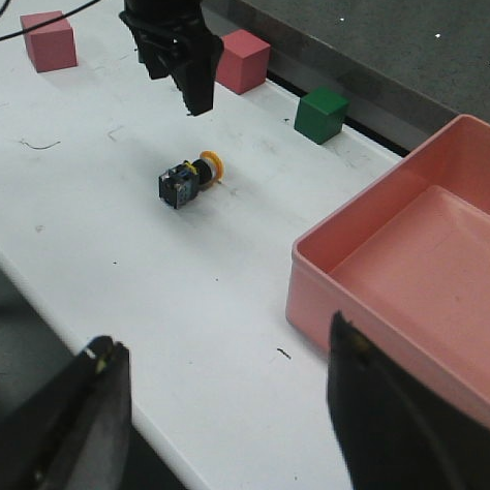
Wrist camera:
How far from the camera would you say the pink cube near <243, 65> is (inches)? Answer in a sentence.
It's roughly 28.3 in from the lens.
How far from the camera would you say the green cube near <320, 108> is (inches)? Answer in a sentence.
It's roughly 26.0 in from the lens.
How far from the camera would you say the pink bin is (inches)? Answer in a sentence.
It's roughly 22.0 in from the lens.
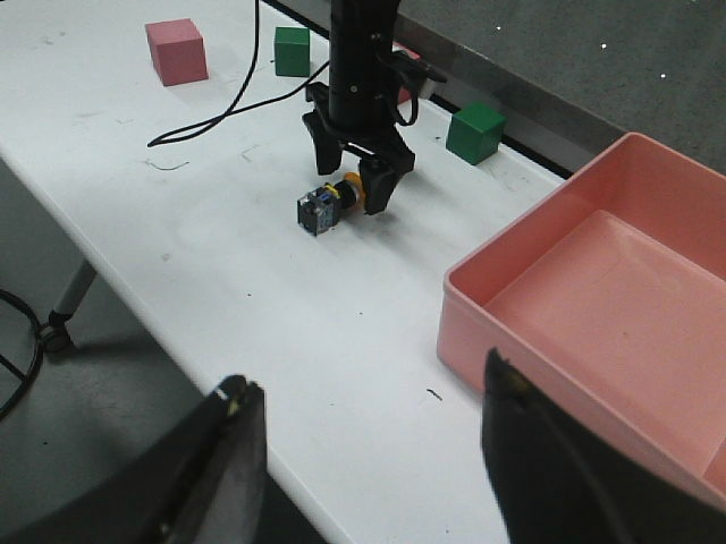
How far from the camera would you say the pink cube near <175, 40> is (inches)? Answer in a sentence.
It's roughly 28.0 in from the lens.
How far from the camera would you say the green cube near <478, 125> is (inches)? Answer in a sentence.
It's roughly 25.9 in from the lens.
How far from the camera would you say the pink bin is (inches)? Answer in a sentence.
It's roughly 21.9 in from the lens.
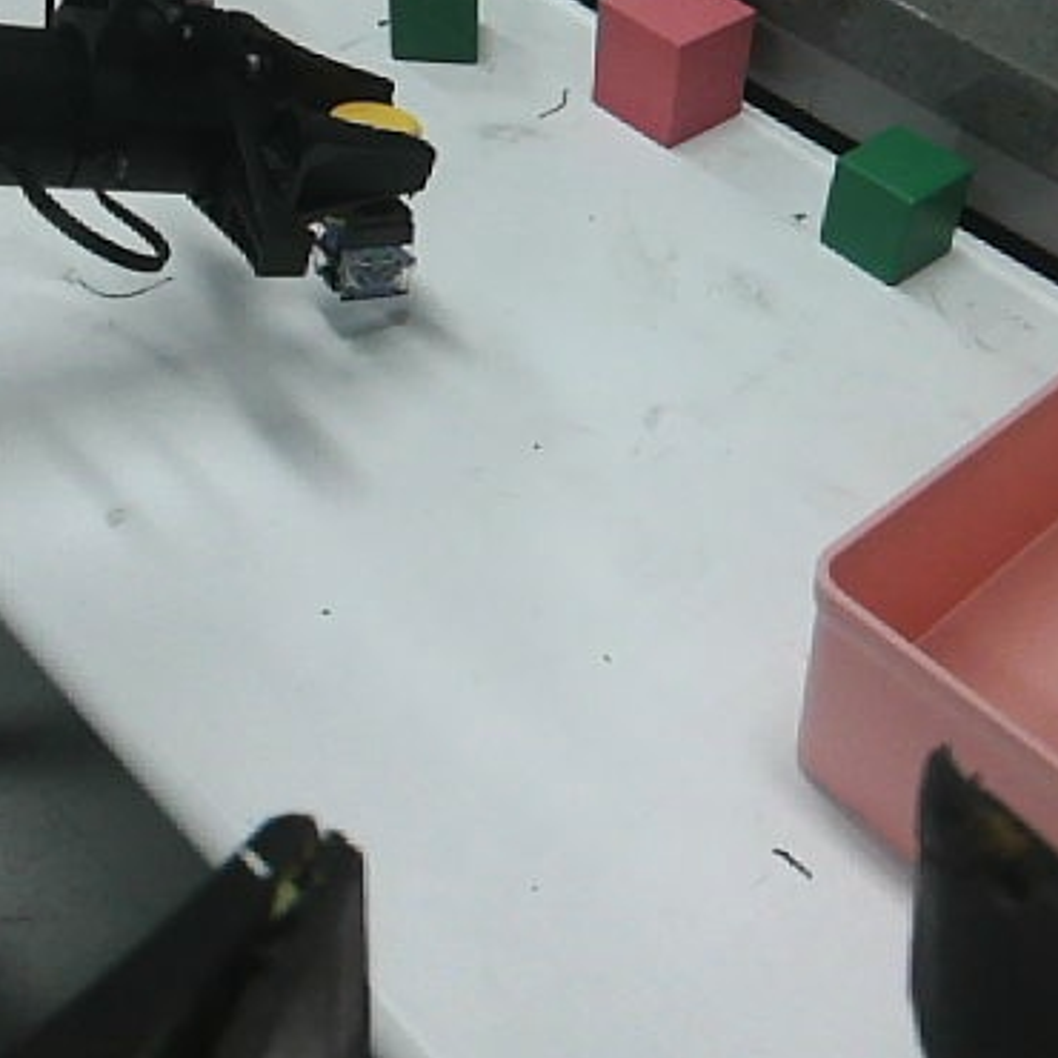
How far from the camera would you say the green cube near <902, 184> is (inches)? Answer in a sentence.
It's roughly 26.0 in from the lens.
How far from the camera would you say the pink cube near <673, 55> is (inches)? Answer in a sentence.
It's roughly 28.0 in from the lens.
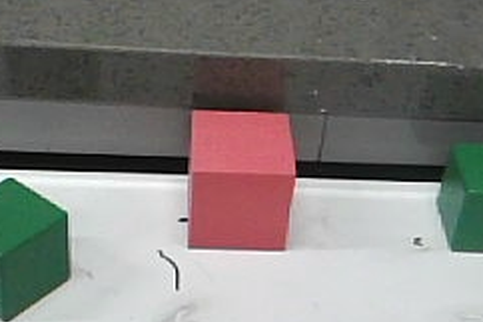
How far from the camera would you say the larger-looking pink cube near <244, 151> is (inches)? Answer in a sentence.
It's roughly 22.1 in from the lens.
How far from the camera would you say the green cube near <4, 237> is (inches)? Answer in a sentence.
It's roughly 20.0 in from the lens.
